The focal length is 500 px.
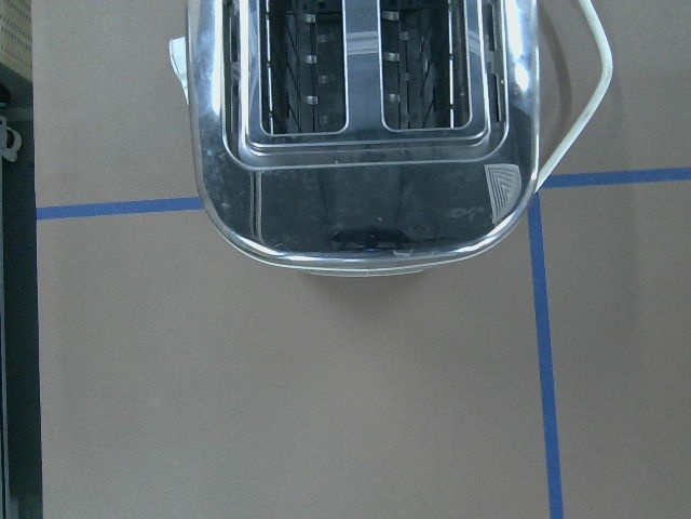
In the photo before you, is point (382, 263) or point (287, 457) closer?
point (382, 263)

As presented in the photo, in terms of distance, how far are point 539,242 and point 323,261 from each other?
0.24m

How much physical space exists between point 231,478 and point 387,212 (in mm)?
283

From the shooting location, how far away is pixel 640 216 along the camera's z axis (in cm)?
38.9

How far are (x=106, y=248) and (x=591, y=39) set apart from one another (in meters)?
0.42

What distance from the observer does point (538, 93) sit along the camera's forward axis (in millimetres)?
216

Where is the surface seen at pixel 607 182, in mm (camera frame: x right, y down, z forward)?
(205, -62, 391)

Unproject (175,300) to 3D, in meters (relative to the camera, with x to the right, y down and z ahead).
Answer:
(-0.136, 0.031, 0.401)

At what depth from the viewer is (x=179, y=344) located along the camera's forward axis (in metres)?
0.40

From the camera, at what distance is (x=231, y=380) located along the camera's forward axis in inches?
15.58

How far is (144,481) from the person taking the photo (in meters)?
0.40

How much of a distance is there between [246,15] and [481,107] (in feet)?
0.37

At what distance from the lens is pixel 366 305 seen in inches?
15.53

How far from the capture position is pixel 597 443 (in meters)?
0.38

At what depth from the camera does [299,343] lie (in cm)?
39.5

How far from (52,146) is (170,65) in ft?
0.39

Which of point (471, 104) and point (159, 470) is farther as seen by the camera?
point (159, 470)

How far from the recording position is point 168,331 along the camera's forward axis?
1.311ft

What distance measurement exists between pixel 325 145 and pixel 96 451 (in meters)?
0.33

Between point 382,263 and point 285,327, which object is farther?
point 285,327

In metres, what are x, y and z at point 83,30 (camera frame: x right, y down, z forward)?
(-0.218, -0.192, 0.415)
